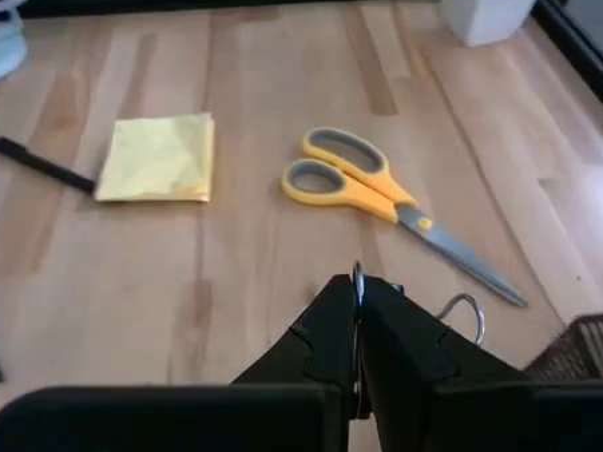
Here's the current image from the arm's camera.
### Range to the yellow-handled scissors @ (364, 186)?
Close to 12.2 inches.

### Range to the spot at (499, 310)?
Close to 10.2 inches.

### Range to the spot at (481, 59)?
Close to 16.3 inches.

